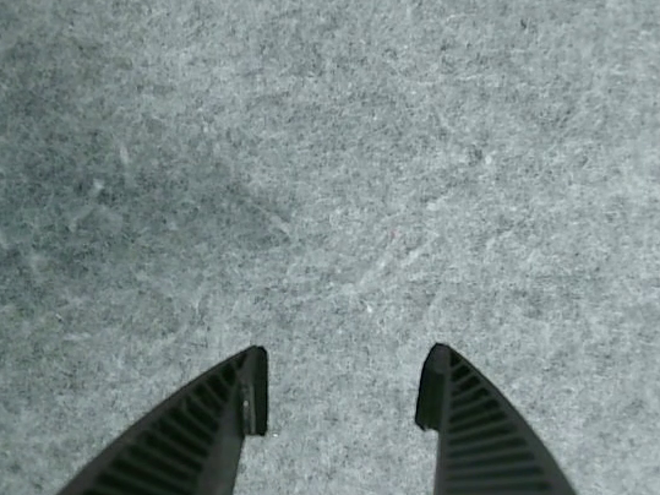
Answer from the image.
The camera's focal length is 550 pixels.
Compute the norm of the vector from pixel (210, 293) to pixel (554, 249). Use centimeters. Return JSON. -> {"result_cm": 12.1}
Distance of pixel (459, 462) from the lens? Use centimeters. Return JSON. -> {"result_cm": 8.9}
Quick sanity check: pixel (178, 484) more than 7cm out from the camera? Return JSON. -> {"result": true}
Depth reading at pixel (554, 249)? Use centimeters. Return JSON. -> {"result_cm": 19.3}
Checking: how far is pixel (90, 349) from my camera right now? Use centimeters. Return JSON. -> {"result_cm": 19.8}
